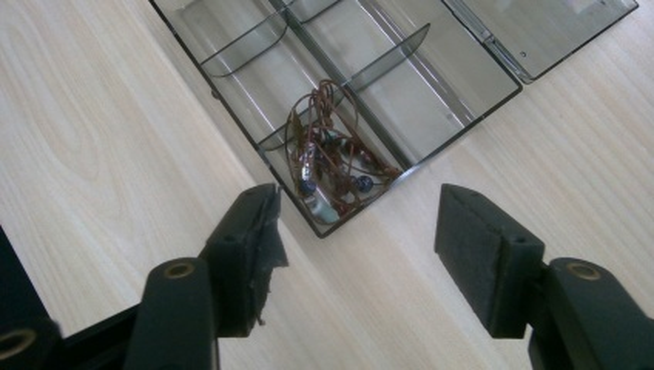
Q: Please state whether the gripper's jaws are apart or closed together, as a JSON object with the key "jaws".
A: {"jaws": "apart"}
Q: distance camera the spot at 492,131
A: 20.4 centimetres
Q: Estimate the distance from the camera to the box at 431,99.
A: 20.7 centimetres
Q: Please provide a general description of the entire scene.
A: A transparent, divided container with its lid open rests on a pale surface with a wood-grain pattern. One corner compartment holds a tangle of brown cords with beads, while the other visible compartments appear empty. The two dark jaws of a gripper extend into the view from the lower part of the photo.
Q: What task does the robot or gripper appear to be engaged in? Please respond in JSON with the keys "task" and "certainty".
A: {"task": "possibly picking up or putting away beaded, cord-like items in a clear compartmented container", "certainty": "low"}
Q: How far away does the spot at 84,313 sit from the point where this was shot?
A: 19.5 centimetres
